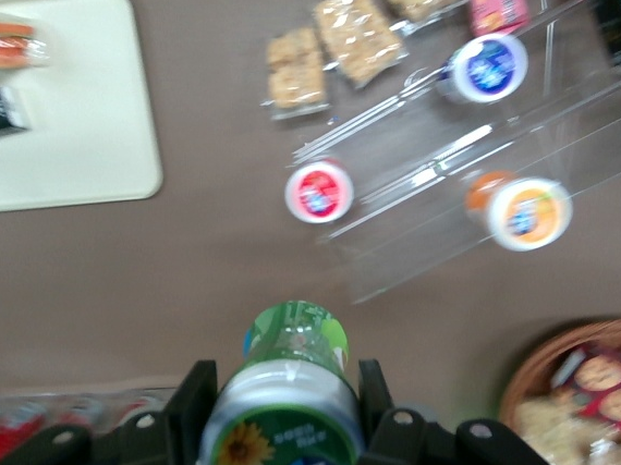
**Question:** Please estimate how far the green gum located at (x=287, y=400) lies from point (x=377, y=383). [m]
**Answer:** 0.028 m

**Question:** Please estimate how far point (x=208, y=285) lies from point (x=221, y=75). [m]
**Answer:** 0.286 m

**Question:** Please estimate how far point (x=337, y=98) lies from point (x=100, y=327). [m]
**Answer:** 0.479 m

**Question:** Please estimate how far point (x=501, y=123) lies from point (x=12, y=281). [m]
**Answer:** 0.721 m

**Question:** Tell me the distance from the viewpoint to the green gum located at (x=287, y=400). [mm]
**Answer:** 127 mm

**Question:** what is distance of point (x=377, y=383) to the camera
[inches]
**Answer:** 4.9 in

